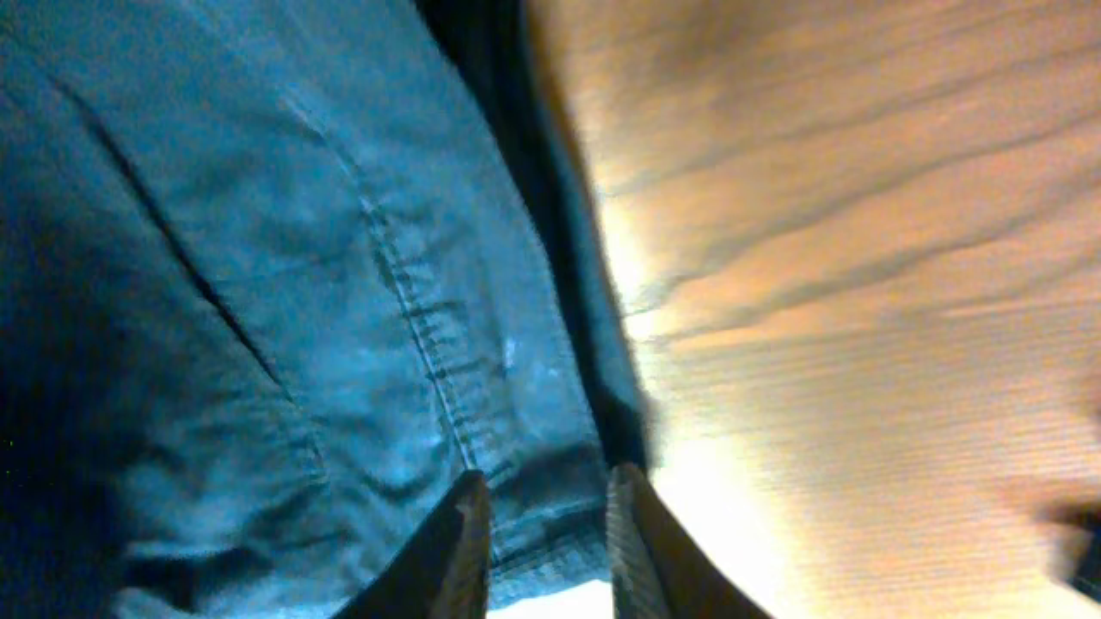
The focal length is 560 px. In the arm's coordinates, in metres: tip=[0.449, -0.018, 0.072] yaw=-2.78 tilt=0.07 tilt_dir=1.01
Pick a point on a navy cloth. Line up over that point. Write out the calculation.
Navy cloth: pixel (312, 334)
Where the gripper would land: (561, 305)
Error right in the image: about -0.077 m
Error up in the image: about -0.012 m
Image right, in the arm's axes = (cos(yaw), sin(yaw)) = (cos(-2.78), sin(-2.78)) = (-0.935, -0.354)
Image up, in the arm's axes = (-sin(yaw), cos(yaw)) = (0.354, -0.935)
Move = error right * image right + error up * image up = -0.077 * (-0.935, -0.354) + (-0.012) * (0.354, -0.935) = (0.068, 0.038) m
Goal = tip + move = (0.449, -0.018) + (0.068, 0.038) = (0.517, 0.020) m
Length of the move = sqrt(0.068^2 + 0.038^2) = 0.078 m
Lined up to begin with (within 0.02 m)? 0.078 >= 0.02, so no
